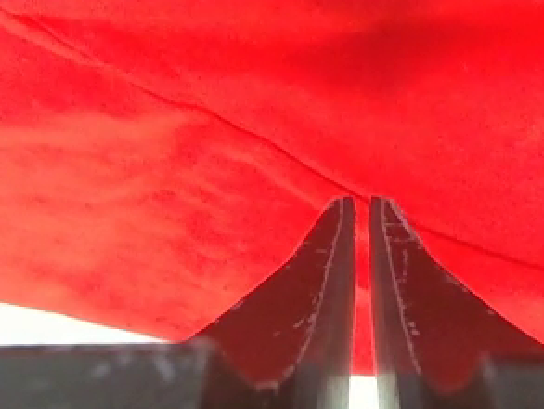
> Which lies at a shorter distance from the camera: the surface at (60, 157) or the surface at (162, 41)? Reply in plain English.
The surface at (162, 41), by the look of it.
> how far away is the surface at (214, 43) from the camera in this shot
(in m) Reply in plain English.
That's 0.152 m.
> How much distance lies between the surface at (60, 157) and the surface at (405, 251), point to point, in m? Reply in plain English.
~0.103 m
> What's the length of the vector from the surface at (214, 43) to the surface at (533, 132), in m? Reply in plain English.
Roughly 0.072 m in a straight line.
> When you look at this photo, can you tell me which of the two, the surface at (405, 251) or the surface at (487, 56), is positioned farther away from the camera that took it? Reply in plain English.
The surface at (487, 56) is further away.
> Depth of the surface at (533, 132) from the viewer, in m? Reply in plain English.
It's 0.155 m away.
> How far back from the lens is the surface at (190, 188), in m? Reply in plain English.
0.184 m or so.
